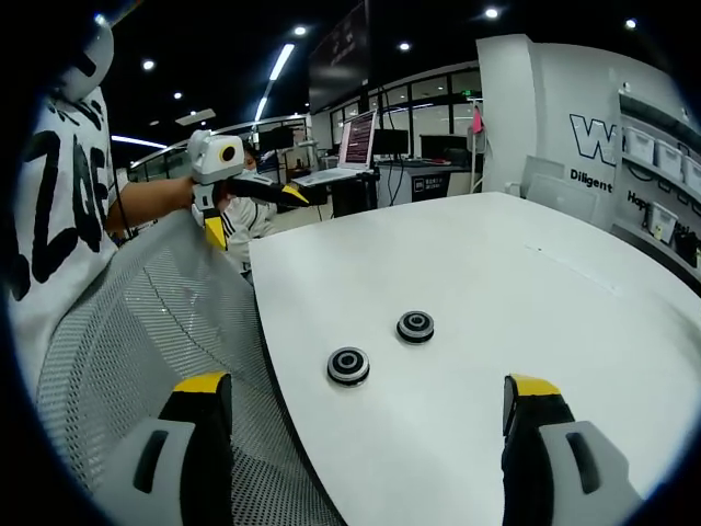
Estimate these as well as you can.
(1) Of the point at (246, 174) and the point at (491, 419), which has the smaller depth?
Solution: The point at (491, 419).
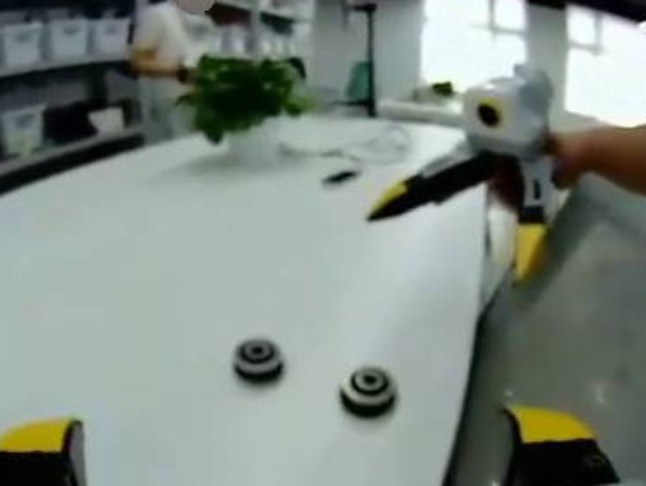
(2) Of the point at (512, 25) and the point at (329, 149), which has the smaller depth?
Solution: The point at (329, 149).
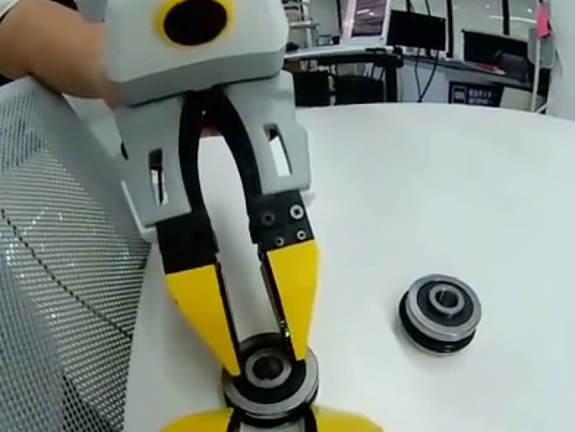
(3) Of the point at (152, 306) and the point at (346, 403), which has the smaller depth?
Solution: The point at (346, 403).
